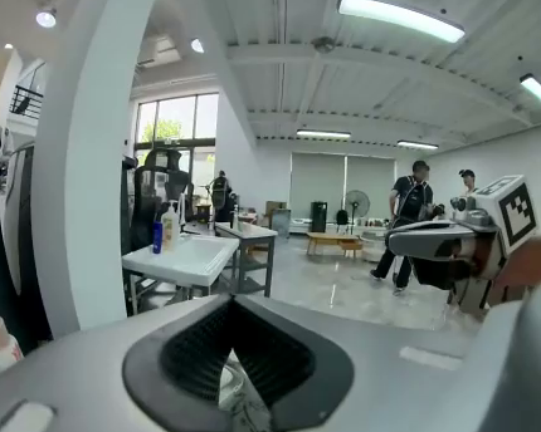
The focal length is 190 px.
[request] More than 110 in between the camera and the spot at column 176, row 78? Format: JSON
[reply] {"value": true}
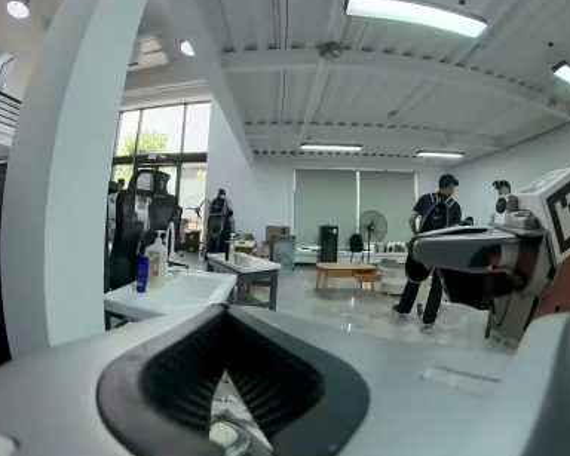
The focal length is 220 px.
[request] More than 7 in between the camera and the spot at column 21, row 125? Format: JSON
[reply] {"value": true}
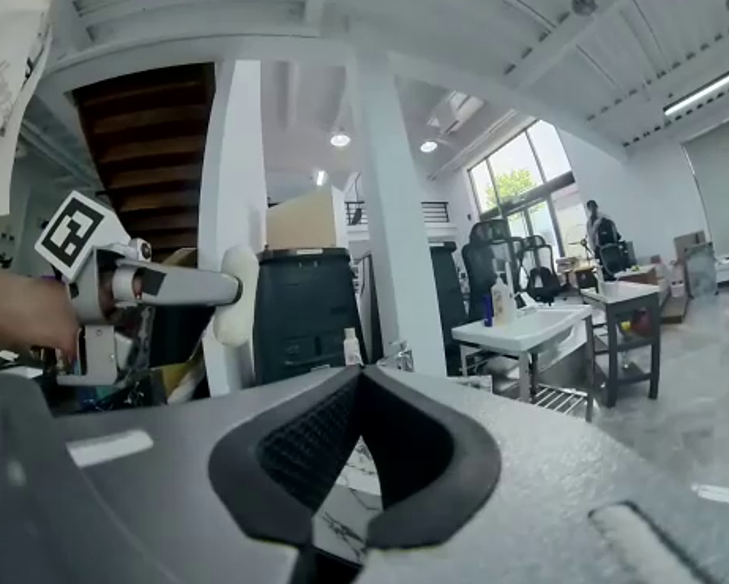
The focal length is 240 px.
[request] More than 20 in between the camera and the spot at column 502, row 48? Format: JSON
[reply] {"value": true}
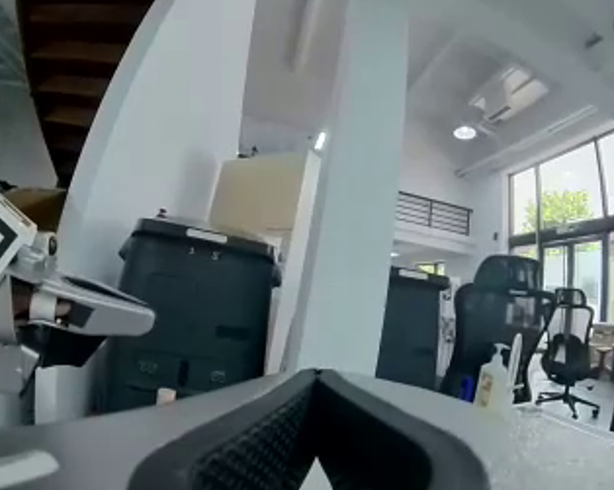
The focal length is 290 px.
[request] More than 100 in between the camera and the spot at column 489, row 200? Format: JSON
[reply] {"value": true}
